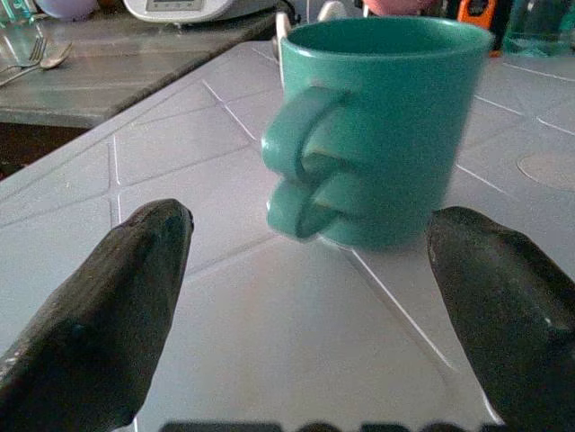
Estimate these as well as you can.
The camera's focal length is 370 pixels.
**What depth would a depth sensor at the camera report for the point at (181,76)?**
About 0.490 meters.

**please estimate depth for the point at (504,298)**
About 0.069 meters.

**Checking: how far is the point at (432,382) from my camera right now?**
About 0.128 meters.

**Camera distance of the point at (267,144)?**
About 0.135 meters.

